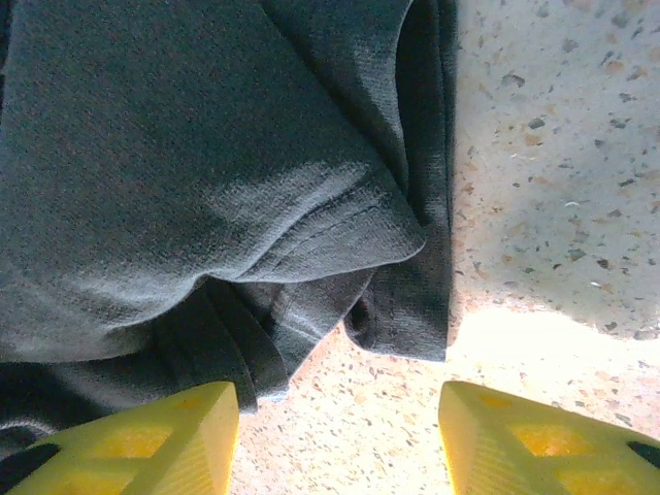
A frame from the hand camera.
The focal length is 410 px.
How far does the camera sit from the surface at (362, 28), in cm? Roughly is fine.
~8 cm.
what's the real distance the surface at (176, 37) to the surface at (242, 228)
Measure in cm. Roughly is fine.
~4 cm.
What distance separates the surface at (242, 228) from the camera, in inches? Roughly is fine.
~4 in.
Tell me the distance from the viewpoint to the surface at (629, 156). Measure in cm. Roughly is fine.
~8 cm.
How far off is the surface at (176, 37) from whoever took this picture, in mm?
~80 mm.
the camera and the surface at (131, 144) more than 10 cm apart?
No.
